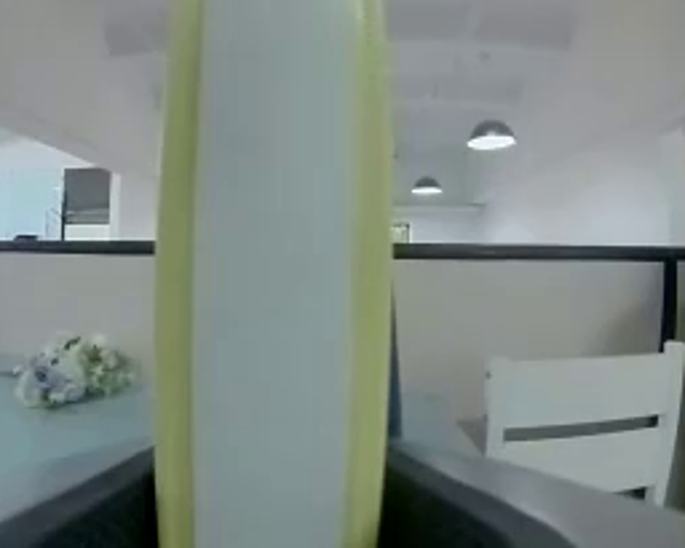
Find the depth of the yellow folder @ [271, 239]. [m] No need to be exact. Reply in plain English. Answer: 0.08 metres, roughly.
How far off is the surface at [49, 159] from whoever took this picture? [m] No need to be exact. Reply in plain English. Answer: It's 4.25 metres away.
Let me know the depth of the surface at [84, 287]. [m] No need to be exact. Reply in plain English. Answer: The surface at [84, 287] sits about 0.68 metres away.
Would you say the surface at [429, 223] sits under 13 metres away from the camera? Return a boolean. Answer: true
